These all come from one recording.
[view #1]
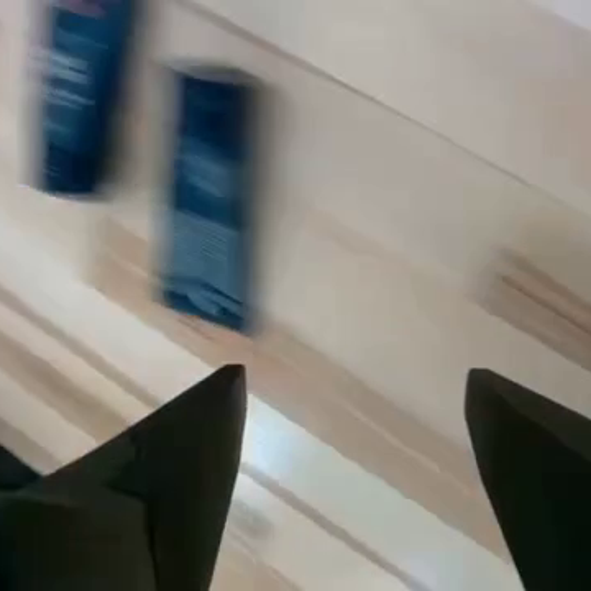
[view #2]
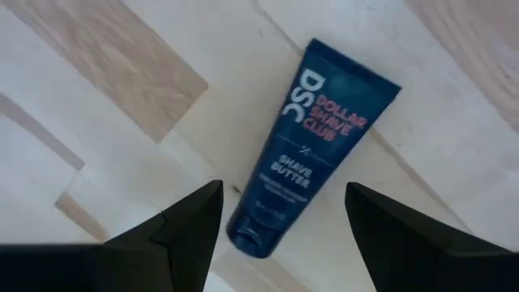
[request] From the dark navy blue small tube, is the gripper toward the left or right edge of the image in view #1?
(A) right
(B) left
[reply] (A) right
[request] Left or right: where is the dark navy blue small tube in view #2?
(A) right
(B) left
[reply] (A) right
